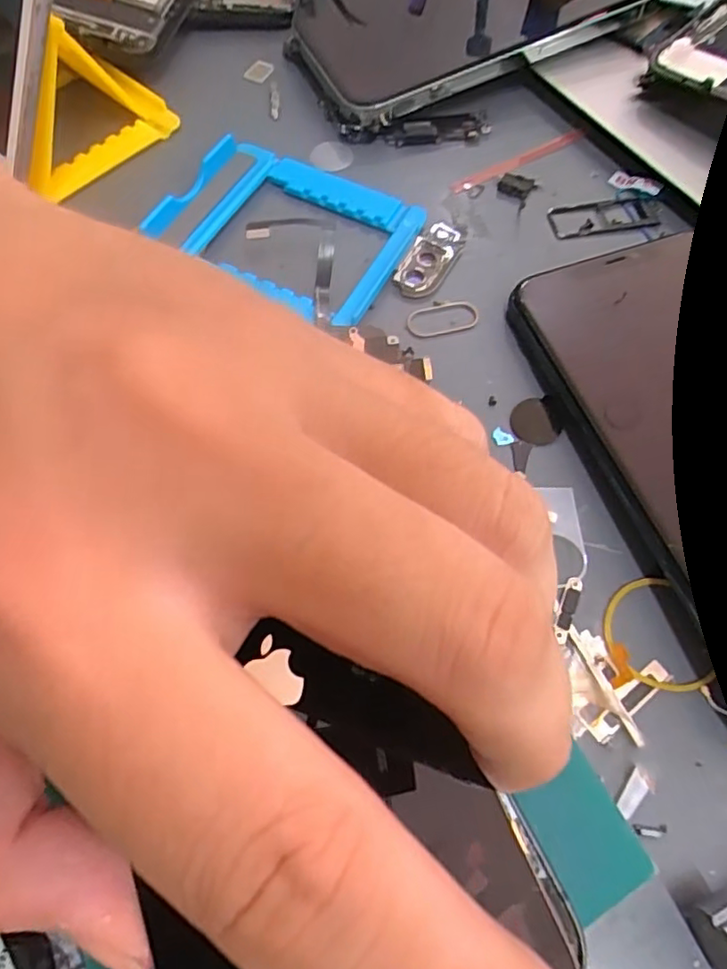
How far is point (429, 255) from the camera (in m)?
0.207
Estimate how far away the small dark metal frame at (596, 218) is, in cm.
22.1
